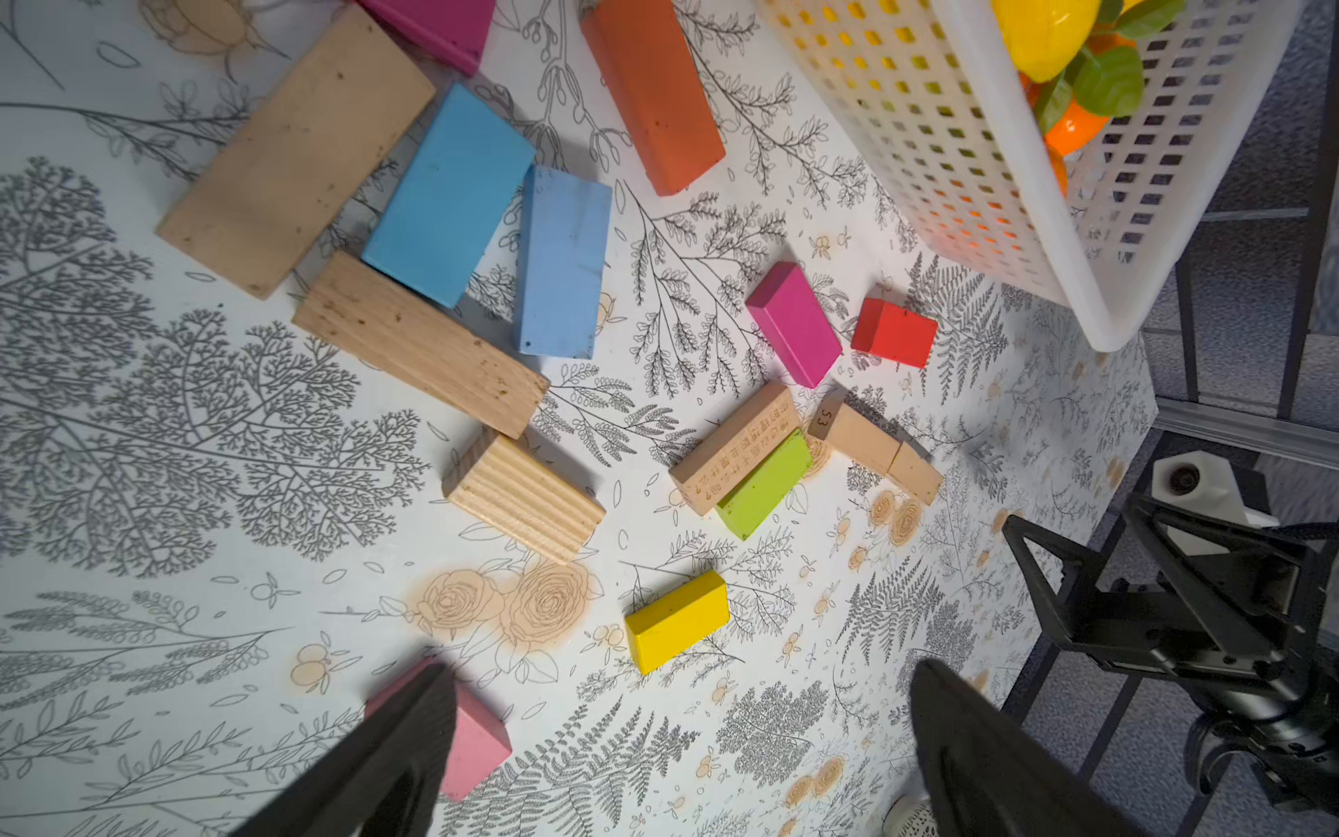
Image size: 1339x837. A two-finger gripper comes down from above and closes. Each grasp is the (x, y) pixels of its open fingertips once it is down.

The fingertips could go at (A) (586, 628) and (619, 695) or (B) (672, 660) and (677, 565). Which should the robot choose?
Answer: B

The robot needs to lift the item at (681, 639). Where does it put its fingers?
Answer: [[672, 561], [686, 658]]

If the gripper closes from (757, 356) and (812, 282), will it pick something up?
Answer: Yes

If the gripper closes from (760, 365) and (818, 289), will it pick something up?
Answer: Yes

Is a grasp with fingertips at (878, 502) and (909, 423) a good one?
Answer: Yes

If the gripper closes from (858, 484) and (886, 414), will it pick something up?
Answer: Yes

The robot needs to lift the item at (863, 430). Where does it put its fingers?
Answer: [[863, 485], [895, 419]]

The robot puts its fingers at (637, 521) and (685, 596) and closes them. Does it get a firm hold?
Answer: No

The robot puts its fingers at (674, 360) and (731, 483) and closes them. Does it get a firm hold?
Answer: No

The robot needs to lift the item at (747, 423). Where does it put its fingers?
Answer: [[662, 460], [711, 540]]

